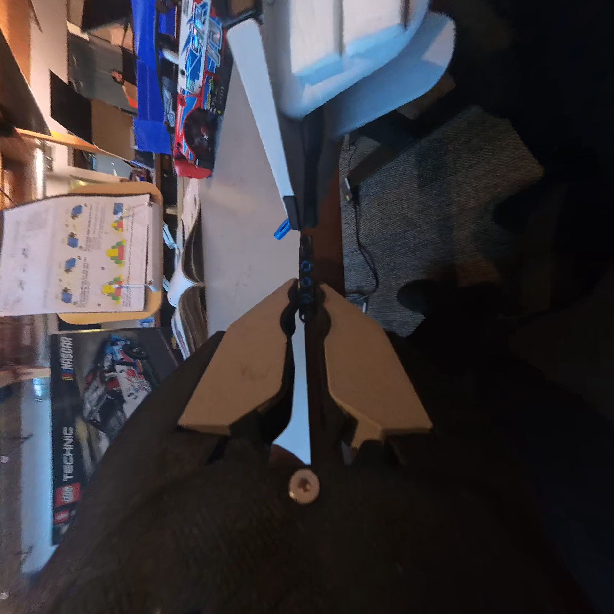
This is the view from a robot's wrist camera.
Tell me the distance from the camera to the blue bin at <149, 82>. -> 68.0 centimeters
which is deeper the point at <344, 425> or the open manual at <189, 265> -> the open manual at <189, 265>
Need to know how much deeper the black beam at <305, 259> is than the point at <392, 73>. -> 3.6 centimeters
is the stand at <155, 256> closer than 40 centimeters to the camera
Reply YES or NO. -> NO
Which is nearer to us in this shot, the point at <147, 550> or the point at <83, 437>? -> the point at <147, 550>
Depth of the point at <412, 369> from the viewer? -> 8.0 centimeters
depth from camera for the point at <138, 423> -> 6.5 centimeters
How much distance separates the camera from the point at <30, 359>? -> 476.0 centimeters
